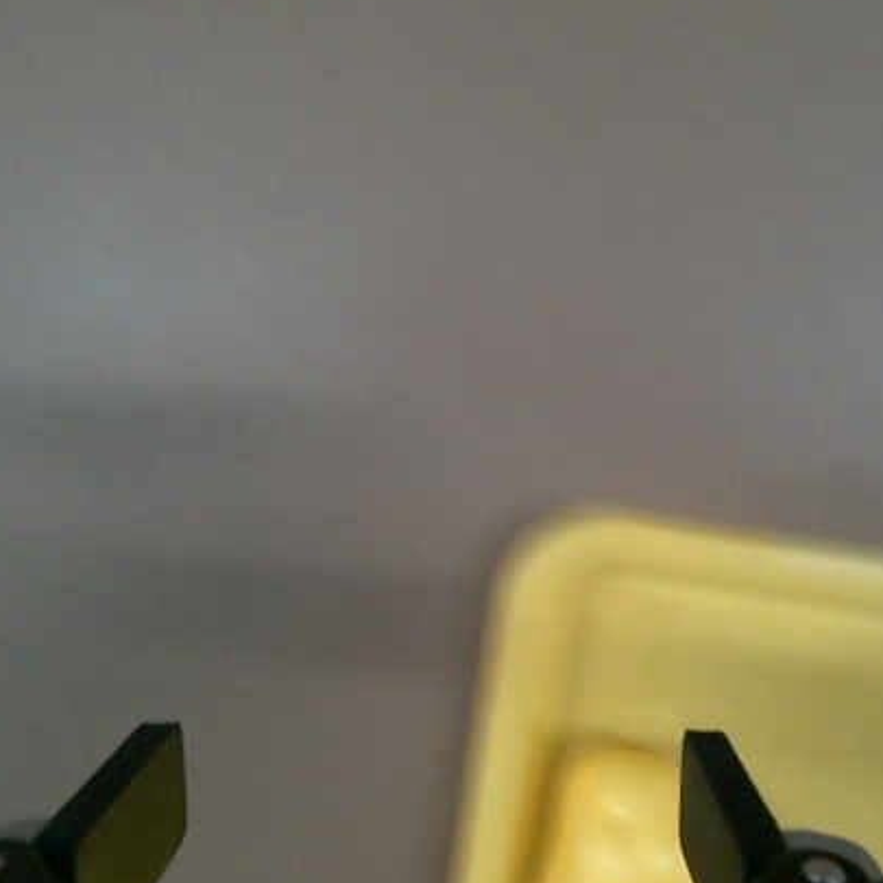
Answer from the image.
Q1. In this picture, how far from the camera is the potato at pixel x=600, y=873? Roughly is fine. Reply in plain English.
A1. 281 millimeters from the camera.

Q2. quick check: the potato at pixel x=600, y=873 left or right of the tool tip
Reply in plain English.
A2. Hmm, right.

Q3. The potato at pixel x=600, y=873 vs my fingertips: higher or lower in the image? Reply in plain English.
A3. In the image, the potato at pixel x=600, y=873 appears lower than the fingertips.

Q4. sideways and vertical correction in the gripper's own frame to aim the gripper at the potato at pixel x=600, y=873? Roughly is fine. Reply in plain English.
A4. Move 48 millimeters to the right and 85 millimeters down.

